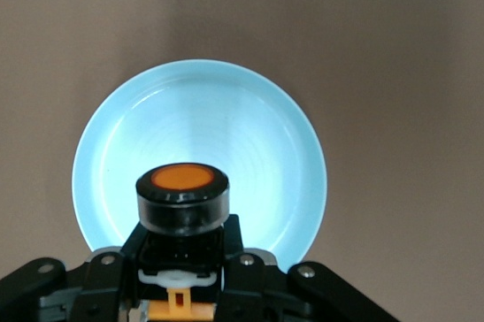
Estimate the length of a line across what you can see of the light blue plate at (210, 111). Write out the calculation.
True size ≈ 18.1 cm
Edge pixels: (78, 147), (325, 173)
Size in the image = √((325 - 78)² + (173 - 147)²) = 248 px
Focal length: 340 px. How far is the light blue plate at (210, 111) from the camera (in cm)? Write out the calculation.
Distance = focal length × true size / size in the image = 340 × 18.1 / 248 = 24.8 cm
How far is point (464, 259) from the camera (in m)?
0.273
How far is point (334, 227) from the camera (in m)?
0.271
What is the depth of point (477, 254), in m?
0.273
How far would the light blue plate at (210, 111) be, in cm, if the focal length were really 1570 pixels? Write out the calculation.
Distance = focal length × true size / size in the image = 1570 × 18.1 / 248 = 114.6 cm
